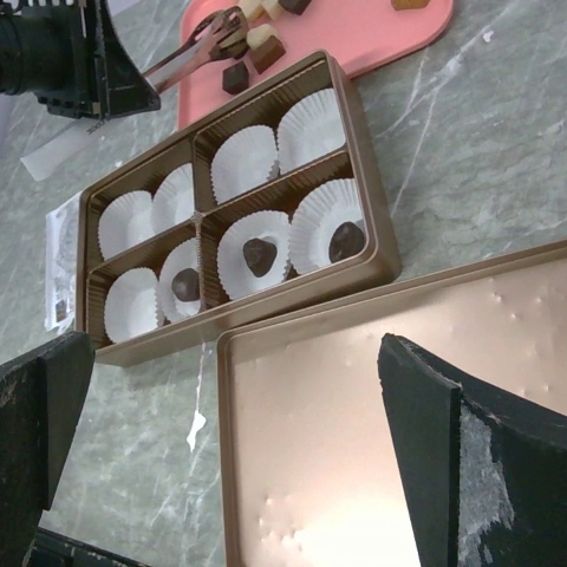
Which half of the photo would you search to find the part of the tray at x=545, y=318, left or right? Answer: Right
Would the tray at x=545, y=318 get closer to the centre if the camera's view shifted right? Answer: Yes
